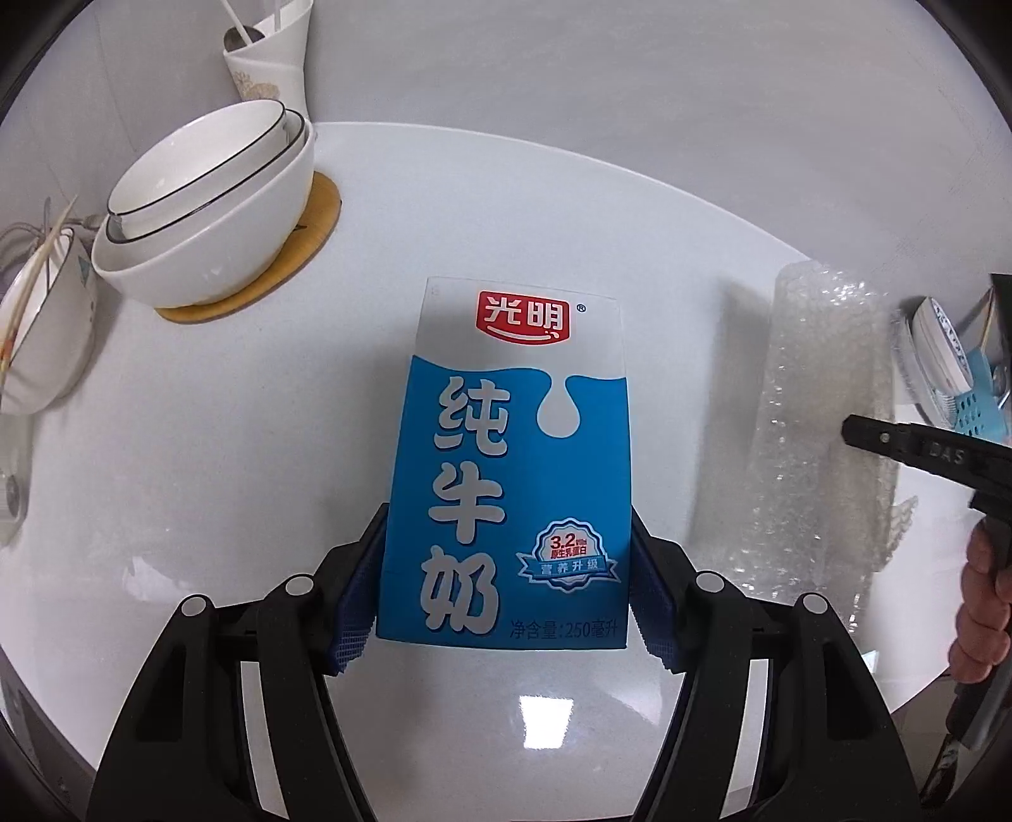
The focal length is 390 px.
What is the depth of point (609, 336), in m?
0.114
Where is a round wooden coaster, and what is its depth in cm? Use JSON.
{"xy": [315, 240], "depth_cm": 23.9}
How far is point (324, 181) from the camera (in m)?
0.271
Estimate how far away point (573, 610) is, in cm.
8.4
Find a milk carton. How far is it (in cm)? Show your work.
Pixel: (506, 468)
Edges: (394, 460), (630, 473)
Apparent span = sqrt((630 - 394)^2 + (473 - 460)^2) = 236 px
True span: about 6.1 cm
Depth = focal length * true span / apparent span = 390 * 6.1 / 236 = 10.1 cm
